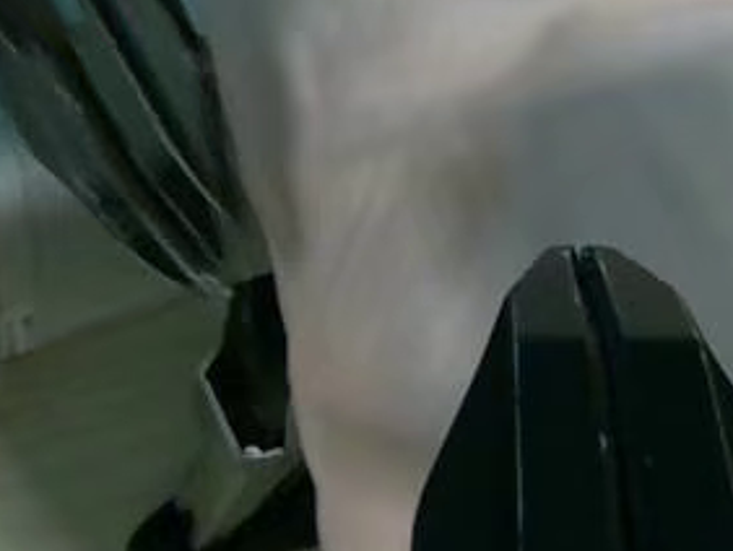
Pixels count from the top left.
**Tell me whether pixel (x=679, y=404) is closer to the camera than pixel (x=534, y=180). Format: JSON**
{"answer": true}

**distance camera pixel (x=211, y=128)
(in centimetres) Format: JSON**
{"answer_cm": 19.1}

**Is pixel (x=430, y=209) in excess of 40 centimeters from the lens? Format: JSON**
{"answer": false}

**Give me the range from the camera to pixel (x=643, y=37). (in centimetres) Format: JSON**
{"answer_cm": 18.9}

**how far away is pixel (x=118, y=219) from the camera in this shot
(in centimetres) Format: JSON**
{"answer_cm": 18.0}

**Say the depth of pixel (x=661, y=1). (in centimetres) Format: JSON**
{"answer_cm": 19.0}

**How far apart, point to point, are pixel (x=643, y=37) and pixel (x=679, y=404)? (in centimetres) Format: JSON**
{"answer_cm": 12.6}

